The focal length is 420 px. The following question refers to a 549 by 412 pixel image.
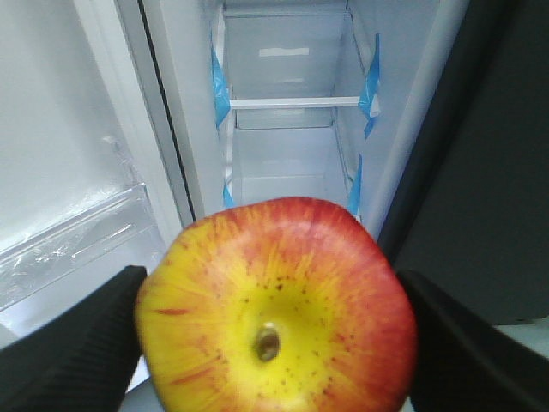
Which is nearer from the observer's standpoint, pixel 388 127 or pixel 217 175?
pixel 388 127

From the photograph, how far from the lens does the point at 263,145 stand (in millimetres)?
1154

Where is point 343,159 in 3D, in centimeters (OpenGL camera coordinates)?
(17.0, 8.0, -100.6)

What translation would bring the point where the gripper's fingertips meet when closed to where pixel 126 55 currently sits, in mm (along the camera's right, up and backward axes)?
(-142, 165, -295)

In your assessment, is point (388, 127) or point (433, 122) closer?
point (433, 122)

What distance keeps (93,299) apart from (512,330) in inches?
50.33

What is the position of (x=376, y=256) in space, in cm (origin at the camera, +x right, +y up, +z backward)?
(2.4, -1.5, -9.9)

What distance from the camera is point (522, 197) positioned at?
0.675m

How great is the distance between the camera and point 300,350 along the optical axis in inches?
3.61

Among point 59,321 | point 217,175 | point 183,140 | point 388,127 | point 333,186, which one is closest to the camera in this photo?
point 59,321

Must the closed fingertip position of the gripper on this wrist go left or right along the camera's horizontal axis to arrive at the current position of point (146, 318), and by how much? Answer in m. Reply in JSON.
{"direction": "left", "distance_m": 0.028}

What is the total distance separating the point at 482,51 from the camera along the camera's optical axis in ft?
1.616

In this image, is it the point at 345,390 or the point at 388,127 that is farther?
the point at 388,127

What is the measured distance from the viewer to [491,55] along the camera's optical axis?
0.486 meters

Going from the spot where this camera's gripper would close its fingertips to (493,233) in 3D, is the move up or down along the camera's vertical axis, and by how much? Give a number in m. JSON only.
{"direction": "down", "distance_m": 0.043}

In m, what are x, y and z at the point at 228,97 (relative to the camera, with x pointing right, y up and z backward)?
(-0.078, 0.171, -0.756)

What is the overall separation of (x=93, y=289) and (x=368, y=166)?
54.2 centimetres

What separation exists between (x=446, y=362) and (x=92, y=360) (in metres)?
0.073

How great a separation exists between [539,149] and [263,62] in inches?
26.72

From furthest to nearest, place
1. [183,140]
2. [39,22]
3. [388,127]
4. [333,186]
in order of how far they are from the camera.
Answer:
[333,186]
[388,127]
[183,140]
[39,22]

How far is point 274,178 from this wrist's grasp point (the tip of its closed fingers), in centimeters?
112.4

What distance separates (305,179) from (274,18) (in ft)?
1.490

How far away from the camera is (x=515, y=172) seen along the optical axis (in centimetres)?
62.5

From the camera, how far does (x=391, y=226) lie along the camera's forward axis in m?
0.792

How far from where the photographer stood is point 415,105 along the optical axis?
62.3cm

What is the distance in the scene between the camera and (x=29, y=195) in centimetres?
47.3

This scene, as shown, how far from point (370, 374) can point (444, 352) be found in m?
0.017
